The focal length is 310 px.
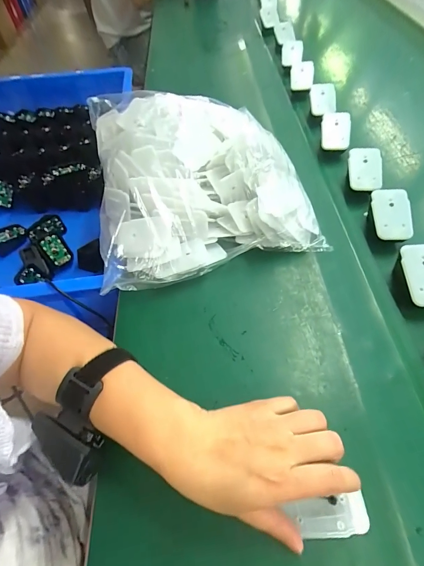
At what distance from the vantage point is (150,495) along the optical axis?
273mm

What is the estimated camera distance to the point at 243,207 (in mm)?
395

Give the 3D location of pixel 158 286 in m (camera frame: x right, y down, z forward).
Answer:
(-0.063, 0.004, 0.365)

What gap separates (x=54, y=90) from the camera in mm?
679

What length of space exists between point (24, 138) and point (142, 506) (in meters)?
0.69

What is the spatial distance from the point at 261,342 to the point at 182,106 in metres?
0.35

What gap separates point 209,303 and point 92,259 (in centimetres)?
28.3

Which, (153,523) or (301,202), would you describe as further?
(301,202)

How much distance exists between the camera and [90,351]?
27.7 cm

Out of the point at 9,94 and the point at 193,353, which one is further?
the point at 9,94

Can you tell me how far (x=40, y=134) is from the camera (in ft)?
2.13

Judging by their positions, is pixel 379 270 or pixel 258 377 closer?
pixel 258 377

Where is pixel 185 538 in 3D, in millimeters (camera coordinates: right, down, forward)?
(-23, 218, 266)

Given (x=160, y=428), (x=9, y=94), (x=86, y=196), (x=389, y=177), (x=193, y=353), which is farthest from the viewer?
(x=9, y=94)

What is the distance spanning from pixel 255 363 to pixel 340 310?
113mm

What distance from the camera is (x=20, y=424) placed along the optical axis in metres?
0.28

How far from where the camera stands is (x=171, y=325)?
0.36 meters

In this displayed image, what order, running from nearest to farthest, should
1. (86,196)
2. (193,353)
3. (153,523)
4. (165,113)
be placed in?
(153,523)
(193,353)
(165,113)
(86,196)

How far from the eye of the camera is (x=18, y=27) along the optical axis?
1.95 meters

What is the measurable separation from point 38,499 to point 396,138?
695 mm

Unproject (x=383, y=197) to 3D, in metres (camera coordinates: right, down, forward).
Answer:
(0.213, -0.106, 0.387)

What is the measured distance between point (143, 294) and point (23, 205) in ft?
1.48

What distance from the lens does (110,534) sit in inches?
10.42
